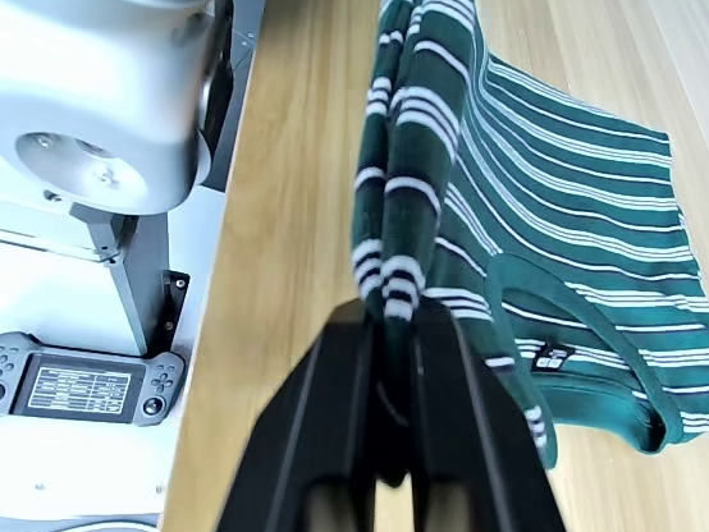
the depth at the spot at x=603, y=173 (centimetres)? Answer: 27.9
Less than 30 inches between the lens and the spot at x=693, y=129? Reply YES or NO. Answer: YES
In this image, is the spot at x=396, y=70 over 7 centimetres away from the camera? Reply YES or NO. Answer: YES
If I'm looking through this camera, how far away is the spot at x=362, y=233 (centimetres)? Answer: 8.7
